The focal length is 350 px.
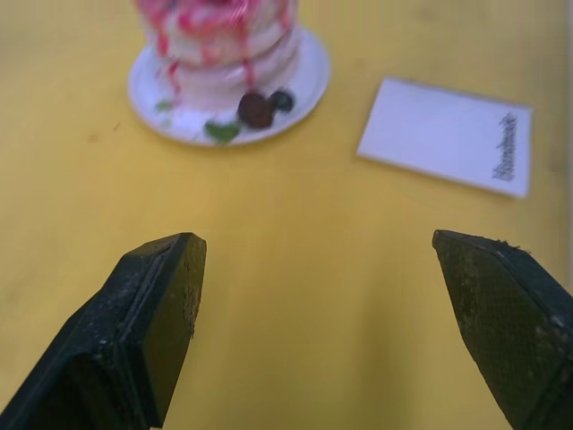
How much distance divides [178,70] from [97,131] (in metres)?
0.076

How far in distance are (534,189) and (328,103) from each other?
126 mm

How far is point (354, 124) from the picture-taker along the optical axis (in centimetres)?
21.1

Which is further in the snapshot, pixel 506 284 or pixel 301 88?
pixel 301 88

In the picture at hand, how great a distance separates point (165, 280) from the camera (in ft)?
0.228

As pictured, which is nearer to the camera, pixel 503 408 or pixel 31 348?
pixel 503 408

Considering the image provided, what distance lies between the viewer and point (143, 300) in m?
0.064

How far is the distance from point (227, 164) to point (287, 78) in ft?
0.215

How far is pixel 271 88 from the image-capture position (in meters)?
0.204

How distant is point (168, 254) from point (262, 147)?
0.449 feet

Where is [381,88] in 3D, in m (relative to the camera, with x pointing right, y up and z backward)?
(0.059, 0.082, -0.222)

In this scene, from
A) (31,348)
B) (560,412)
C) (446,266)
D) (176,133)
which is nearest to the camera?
(560,412)

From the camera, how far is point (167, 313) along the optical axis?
69 millimetres

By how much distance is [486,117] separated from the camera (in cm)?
21.1

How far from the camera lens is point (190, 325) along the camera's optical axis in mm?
85

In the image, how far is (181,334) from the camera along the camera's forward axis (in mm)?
77

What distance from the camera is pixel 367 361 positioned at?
0.411 ft

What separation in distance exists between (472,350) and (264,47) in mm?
169

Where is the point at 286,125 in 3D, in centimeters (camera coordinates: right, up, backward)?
(-0.2, 5.2, -20.0)

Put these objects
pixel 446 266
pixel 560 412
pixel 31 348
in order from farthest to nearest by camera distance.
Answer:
1. pixel 31 348
2. pixel 446 266
3. pixel 560 412

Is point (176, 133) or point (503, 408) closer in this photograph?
point (503, 408)

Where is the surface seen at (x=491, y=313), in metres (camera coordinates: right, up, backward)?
(0.043, -0.021, -0.075)
